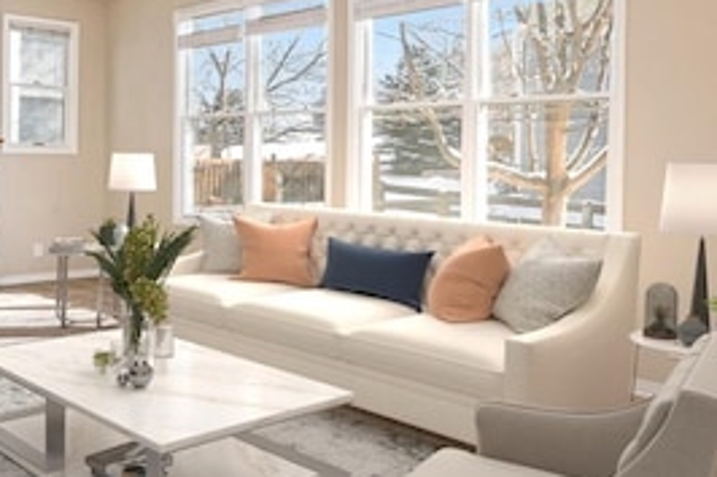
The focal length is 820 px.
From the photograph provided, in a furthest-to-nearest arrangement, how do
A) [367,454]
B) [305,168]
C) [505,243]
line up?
[305,168]
[505,243]
[367,454]

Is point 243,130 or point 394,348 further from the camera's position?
point 243,130

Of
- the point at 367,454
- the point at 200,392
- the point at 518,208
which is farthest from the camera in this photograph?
the point at 518,208

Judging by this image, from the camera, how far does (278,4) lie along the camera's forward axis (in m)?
6.19

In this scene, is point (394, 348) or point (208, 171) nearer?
point (394, 348)

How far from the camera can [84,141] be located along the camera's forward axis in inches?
313

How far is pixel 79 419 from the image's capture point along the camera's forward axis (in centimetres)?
365

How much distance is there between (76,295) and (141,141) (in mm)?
1559

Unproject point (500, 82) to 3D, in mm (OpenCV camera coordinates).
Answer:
(836, -936, 4844)

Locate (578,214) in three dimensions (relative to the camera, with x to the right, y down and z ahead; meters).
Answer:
(1.22, -0.15, 4.64)

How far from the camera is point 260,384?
10.1 feet

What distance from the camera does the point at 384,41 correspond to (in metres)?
5.47

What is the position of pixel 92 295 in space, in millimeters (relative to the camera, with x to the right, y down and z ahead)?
(-2295, 476, 7032)

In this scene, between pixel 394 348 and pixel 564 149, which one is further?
pixel 564 149

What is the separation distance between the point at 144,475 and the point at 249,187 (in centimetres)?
393

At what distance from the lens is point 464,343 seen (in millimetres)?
3495

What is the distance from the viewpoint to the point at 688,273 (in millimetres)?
4219

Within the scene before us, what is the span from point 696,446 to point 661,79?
3.20 meters

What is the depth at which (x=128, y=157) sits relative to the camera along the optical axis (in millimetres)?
6037

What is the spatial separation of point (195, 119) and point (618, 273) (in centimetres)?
443

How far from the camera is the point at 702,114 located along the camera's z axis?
4075mm

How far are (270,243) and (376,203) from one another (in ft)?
3.15

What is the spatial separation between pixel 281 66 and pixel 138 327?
361 cm
